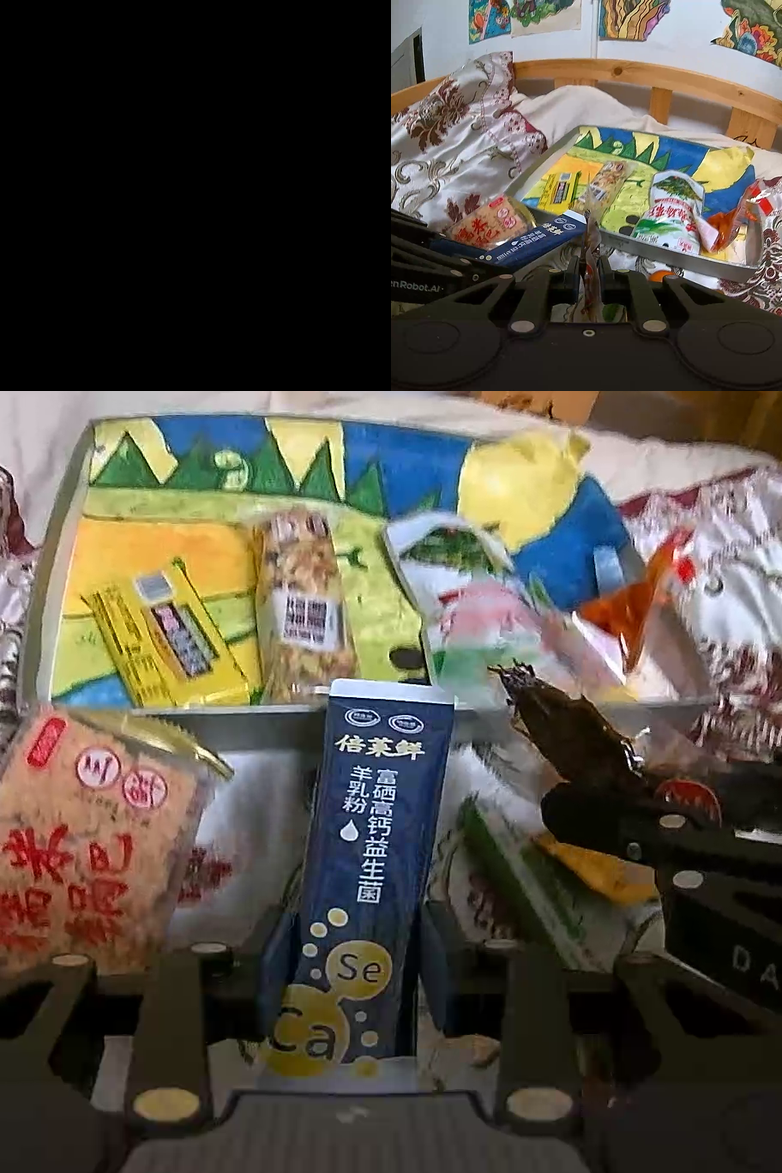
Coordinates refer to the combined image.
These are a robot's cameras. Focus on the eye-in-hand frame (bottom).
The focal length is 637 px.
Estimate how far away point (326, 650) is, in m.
0.277
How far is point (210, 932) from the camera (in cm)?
22.0
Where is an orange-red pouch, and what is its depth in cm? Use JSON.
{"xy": [633, 601], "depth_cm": 32.6}
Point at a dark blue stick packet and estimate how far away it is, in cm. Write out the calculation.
Pixel: (372, 849)
Edge pixels: (304, 872), (424, 892)
Apparent span = √((424 - 304)² + (892 - 872)²) = 122 px
Physical span ≈ 3.2 cm
Depth = focal length · physical span / apparent span = 637 · 3.2 / 122 = 16.7 cm
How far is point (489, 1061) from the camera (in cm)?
18.8
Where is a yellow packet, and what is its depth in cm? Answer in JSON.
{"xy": [167, 634], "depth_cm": 28.7}
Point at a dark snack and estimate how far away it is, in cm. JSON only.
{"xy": [556, 720], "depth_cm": 18.9}
